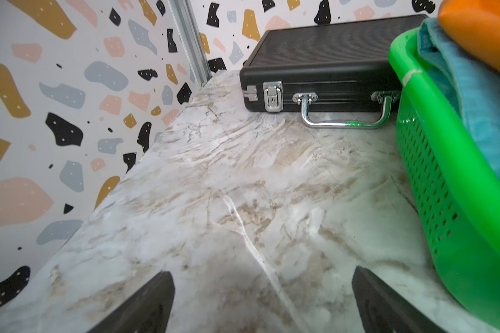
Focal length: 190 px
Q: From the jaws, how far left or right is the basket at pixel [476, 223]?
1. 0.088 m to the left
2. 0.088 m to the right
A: 2. 0.088 m to the right
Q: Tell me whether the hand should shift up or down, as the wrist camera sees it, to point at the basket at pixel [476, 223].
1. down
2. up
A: 2. up
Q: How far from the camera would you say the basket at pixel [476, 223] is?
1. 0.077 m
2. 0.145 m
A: 1. 0.077 m
